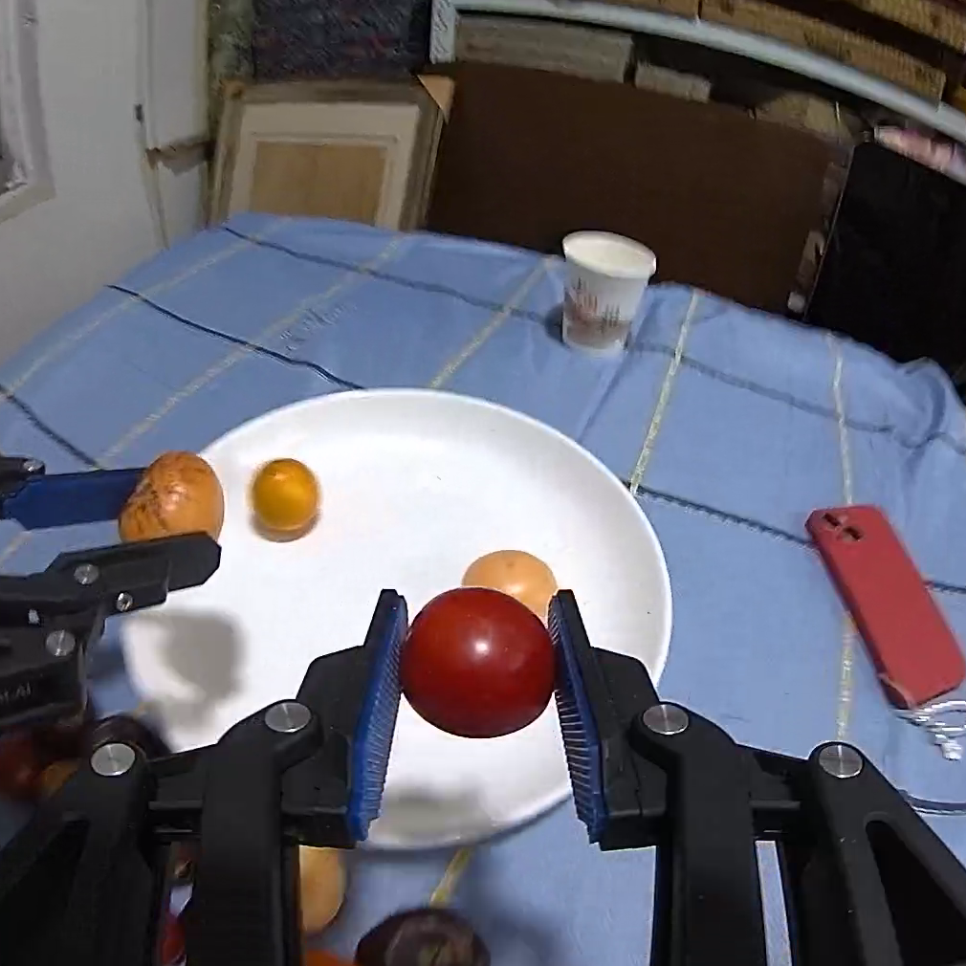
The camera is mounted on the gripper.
Starting at the camera, which would the arm touch after the shorter straight move, the paper cup or the red phone? the red phone
If the picture were mirrored top-to-bottom, would the paper cup then sit nearer the bottom edge than the red phone? yes
Assuming they are the same real size, which would fill less of this camera's frame, the paper cup or the red phone? the paper cup
Which direction, left or right, would you tug the red phone to get it nearer the middle of the image? left
Once the picture is given a quarter turn to the right, is the red phone positioned higher or lower than the paper cup? lower
